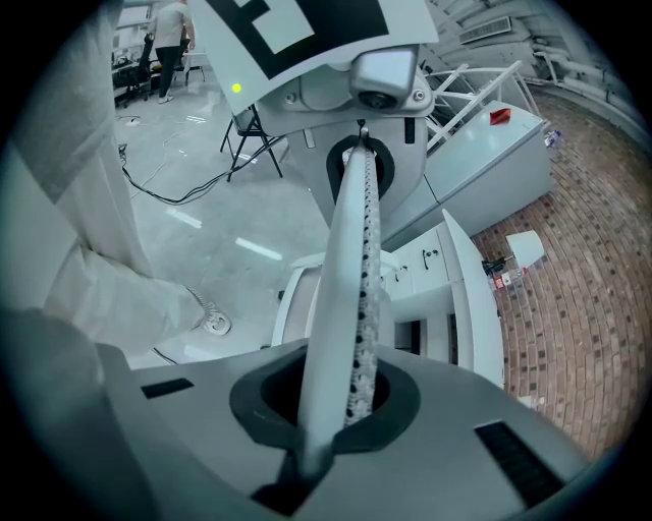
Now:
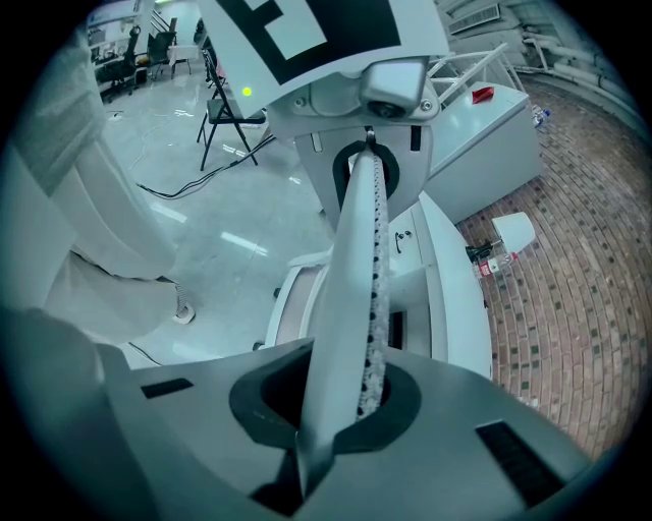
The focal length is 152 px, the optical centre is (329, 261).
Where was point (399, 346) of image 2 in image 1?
[417, 352]
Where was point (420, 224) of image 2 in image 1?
[446, 244]
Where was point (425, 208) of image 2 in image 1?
[450, 228]
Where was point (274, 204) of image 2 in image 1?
[301, 216]
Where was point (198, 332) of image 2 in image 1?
[233, 342]
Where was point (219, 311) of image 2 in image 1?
[255, 322]
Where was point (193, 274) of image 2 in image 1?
[227, 286]
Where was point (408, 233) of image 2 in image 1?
[435, 252]
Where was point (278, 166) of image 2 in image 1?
[302, 178]
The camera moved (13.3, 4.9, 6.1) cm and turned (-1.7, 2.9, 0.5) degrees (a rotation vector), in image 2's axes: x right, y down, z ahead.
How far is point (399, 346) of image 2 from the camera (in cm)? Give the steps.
Match in image 1: (417, 352)
Lens distortion: too large to triangulate
Estimated depth: about 107.0 cm
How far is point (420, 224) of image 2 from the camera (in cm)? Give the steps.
Match in image 1: (446, 244)
Lens distortion: too large to triangulate
Estimated depth: about 56.8 cm
